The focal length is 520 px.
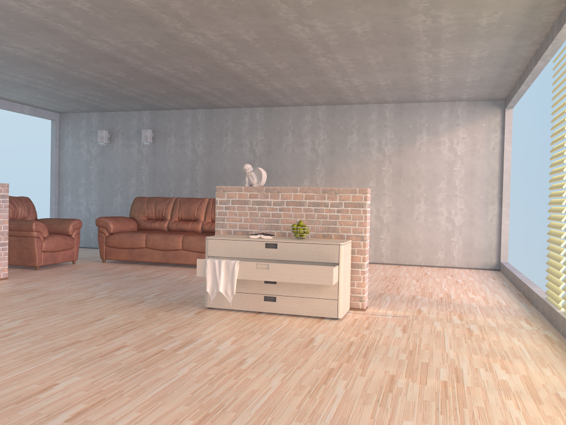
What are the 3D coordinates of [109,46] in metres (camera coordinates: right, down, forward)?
(-1.78, -1.70, 5.37)

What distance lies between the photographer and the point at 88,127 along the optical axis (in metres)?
9.53

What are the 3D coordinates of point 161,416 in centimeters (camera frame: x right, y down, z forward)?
(-51, 86, 221)

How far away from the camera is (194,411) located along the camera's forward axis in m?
2.27

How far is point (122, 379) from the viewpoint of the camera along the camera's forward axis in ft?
8.73

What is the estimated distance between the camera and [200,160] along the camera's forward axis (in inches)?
351

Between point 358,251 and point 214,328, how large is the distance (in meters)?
1.45

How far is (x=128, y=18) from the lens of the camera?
14.8ft

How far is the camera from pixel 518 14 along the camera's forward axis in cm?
418

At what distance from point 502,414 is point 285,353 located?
4.21ft

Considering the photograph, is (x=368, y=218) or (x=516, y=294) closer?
(x=368, y=218)

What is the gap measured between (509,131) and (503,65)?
2.00m

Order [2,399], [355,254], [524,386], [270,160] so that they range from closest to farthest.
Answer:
[2,399] → [524,386] → [355,254] → [270,160]

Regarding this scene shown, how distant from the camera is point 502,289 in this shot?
587cm

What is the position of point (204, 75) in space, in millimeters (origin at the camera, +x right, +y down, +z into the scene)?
(-974, -1699, 6505)

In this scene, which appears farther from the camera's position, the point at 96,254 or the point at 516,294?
the point at 96,254

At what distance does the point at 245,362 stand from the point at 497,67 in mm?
4541

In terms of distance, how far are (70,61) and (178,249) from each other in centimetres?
270

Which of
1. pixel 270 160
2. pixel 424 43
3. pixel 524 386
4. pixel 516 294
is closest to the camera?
pixel 524 386

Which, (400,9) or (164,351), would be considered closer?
(164,351)

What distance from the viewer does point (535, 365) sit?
3.05 meters

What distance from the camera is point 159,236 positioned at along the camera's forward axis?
7.19 metres

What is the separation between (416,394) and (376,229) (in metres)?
5.64
